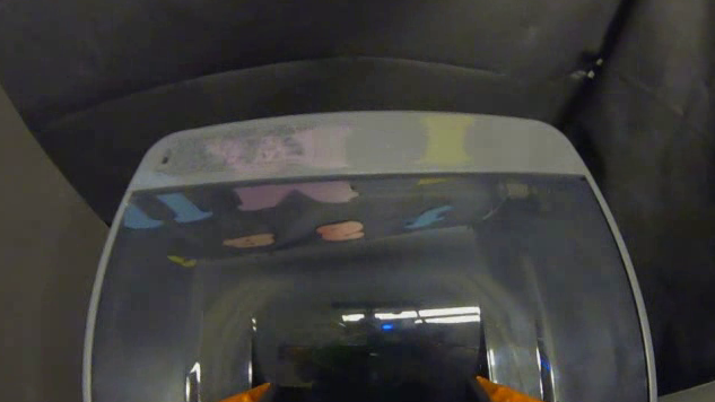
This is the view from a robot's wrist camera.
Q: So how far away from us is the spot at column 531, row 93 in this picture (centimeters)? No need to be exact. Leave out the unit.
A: 71
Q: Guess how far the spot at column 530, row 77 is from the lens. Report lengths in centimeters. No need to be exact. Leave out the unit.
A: 67
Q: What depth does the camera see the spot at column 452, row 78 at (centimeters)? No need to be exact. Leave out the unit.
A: 67
